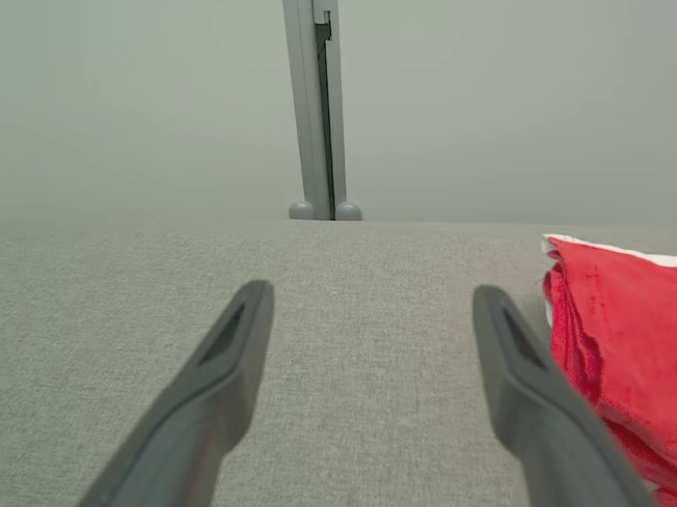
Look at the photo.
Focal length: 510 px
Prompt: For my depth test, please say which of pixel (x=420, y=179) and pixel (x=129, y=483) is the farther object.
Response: pixel (x=420, y=179)

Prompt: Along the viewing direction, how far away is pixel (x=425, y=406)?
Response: 25.8cm

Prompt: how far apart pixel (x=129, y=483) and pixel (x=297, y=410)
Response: 20.3cm

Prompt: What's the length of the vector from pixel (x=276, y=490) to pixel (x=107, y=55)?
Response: 66.2cm

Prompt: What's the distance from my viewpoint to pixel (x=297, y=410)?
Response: 26.1cm

